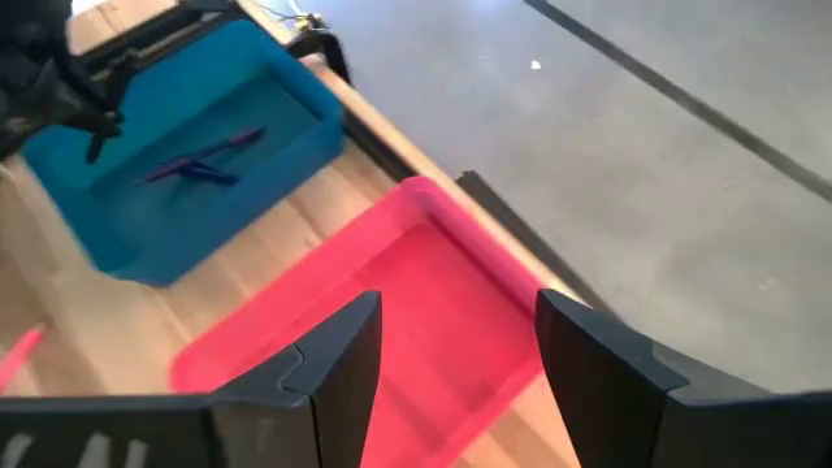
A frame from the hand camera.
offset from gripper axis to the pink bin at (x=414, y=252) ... 2.1cm to the left / 10.3cm down
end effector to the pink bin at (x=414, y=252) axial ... 27.9cm
